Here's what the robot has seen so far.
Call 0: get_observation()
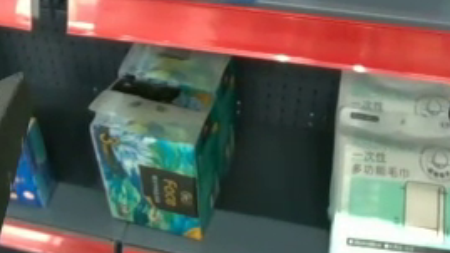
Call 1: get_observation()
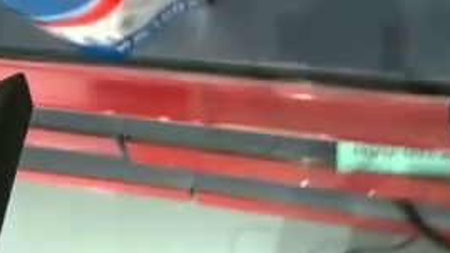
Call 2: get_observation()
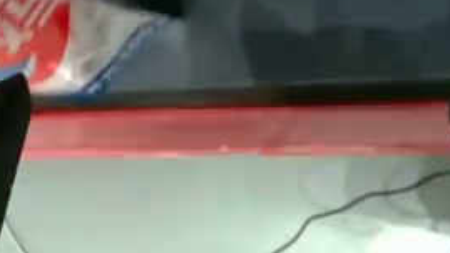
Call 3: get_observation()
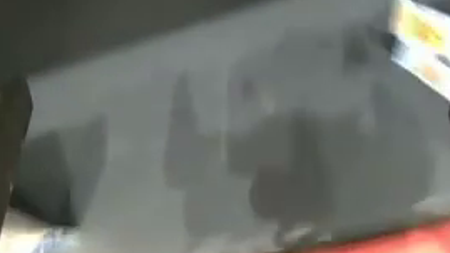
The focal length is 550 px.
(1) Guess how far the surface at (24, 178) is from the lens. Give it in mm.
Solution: It's 323 millimeters away.
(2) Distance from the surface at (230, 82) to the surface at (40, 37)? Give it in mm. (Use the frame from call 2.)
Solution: 89 millimeters or so.
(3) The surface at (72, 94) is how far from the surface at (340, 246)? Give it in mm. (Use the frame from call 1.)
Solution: I'd say 864 millimeters.
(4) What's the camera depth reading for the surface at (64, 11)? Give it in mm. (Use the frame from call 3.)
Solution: Its depth is about 347 millimeters.
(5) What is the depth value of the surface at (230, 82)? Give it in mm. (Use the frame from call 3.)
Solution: Its depth is about 307 millimeters.
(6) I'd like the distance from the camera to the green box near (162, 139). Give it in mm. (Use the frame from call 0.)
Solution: 603 millimeters from the camera.
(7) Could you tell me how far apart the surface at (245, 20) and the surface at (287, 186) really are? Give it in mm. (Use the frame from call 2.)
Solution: Just about 890 millimeters.
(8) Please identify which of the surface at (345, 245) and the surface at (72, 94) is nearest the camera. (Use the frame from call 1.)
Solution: the surface at (72, 94)
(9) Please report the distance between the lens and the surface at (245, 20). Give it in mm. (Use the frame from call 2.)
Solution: Maybe 242 millimeters.
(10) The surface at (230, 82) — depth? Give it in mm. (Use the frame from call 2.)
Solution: It's roughly 243 millimeters from the lens.
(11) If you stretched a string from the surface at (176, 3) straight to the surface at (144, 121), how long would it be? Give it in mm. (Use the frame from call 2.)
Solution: Around 57 millimeters, point to point.
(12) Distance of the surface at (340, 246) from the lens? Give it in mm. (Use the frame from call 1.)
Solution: 1086 millimeters from the camera.
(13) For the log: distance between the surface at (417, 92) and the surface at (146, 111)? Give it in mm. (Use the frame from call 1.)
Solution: That's roughly 148 millimeters.
